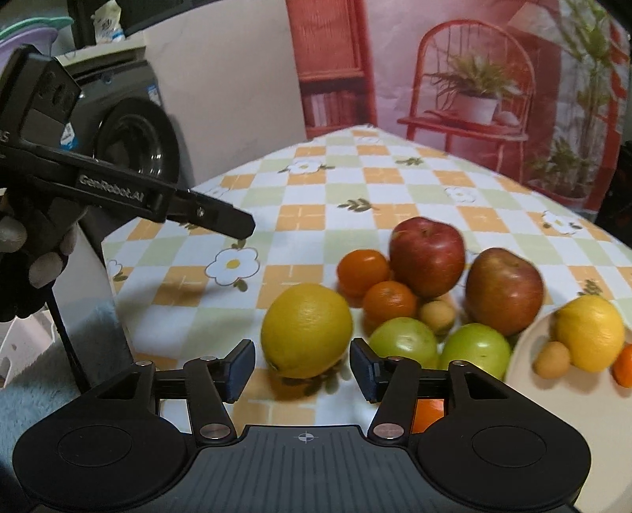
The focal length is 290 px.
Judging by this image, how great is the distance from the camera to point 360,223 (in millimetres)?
319

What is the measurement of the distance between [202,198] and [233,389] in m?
0.115

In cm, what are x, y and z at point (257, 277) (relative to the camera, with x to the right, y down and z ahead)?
(-4.2, 0.2, 27.4)

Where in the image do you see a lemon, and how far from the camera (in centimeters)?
(307, 330), 14.3 centimeters

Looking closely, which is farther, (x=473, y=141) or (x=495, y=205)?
(x=473, y=141)

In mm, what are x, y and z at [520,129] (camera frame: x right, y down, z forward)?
(704, -475, 667)

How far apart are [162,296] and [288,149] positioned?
377mm

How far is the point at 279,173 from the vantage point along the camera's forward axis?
44.0 cm

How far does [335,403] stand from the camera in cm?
17.8

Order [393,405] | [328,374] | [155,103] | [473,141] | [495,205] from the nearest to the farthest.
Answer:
[393,405] → [328,374] → [495,205] → [473,141] → [155,103]

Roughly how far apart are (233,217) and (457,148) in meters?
0.880

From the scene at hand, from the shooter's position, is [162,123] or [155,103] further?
[162,123]

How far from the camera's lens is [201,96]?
1.016m

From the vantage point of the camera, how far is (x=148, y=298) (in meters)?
0.272

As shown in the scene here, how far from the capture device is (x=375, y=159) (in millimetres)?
448

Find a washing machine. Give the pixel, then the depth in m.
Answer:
(130, 130), 0.922 m

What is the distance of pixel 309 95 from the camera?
73.6 centimetres

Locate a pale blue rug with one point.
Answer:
(47, 355)

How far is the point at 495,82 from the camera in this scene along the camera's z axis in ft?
1.937

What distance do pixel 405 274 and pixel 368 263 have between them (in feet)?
0.100
